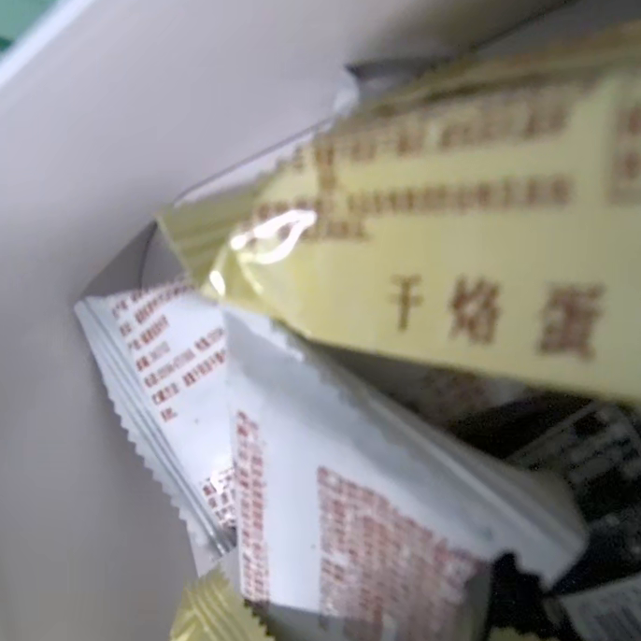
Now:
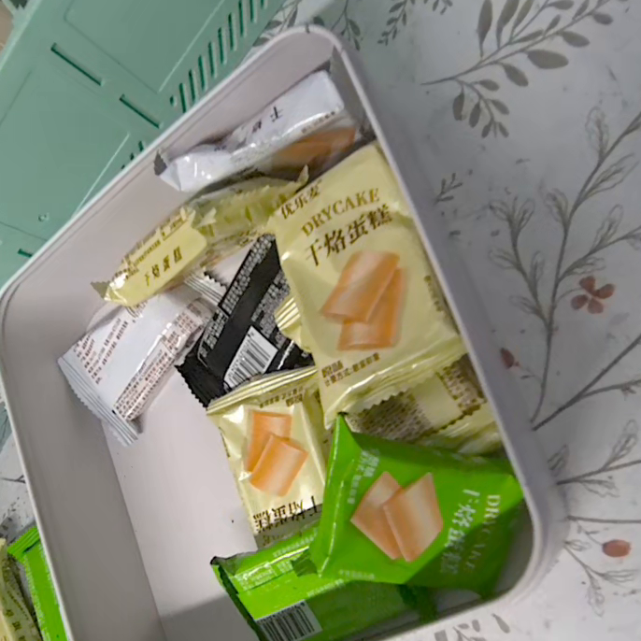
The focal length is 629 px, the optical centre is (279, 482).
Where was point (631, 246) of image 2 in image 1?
out of view
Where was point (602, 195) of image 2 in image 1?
out of view
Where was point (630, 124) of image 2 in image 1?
out of view
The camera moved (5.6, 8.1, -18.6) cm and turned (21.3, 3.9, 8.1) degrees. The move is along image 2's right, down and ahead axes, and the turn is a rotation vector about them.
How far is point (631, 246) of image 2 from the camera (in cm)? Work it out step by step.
In image 1: out of view, so can't triangulate
Depth by eye ≈ 20.9 cm
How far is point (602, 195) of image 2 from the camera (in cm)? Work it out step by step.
In image 1: out of view, so can't triangulate
Depth by eye ≈ 21.3 cm
